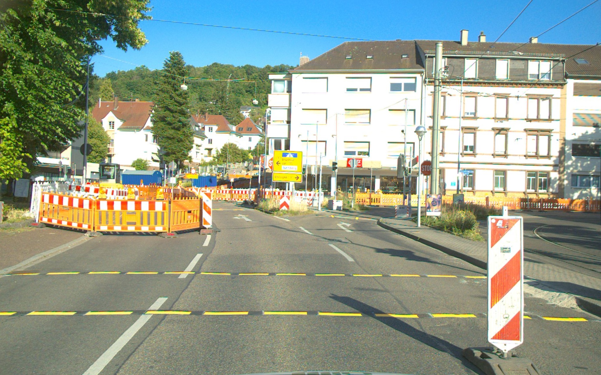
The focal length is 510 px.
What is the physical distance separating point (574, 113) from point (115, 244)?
46.7m

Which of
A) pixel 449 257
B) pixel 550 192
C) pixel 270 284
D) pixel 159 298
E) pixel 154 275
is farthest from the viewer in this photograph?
pixel 550 192

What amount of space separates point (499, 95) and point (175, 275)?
148ft

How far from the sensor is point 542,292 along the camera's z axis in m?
7.68

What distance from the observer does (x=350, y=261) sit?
10.5 meters

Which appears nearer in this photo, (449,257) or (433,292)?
(433,292)

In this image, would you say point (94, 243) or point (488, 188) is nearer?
point (94, 243)

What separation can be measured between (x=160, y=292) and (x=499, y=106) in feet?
152

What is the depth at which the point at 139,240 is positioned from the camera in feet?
45.8

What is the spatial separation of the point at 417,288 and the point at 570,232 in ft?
52.0

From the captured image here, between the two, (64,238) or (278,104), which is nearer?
(64,238)

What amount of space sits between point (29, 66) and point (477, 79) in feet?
132

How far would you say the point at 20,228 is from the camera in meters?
14.8

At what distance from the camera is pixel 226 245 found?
13026mm

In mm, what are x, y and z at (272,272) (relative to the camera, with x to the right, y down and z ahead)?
(-600, 1510, 9143)

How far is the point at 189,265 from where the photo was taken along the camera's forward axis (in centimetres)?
957

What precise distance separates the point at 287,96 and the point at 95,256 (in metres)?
41.1

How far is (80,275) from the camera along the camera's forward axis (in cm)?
847

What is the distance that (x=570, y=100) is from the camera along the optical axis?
156ft

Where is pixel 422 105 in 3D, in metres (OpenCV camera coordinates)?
(11.05, -7.09, 47.73)

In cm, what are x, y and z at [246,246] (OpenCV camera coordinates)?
(-150, 151, 1285)

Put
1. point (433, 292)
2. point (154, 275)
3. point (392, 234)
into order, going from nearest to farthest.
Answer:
1. point (433, 292)
2. point (154, 275)
3. point (392, 234)

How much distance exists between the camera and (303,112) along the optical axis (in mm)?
49892
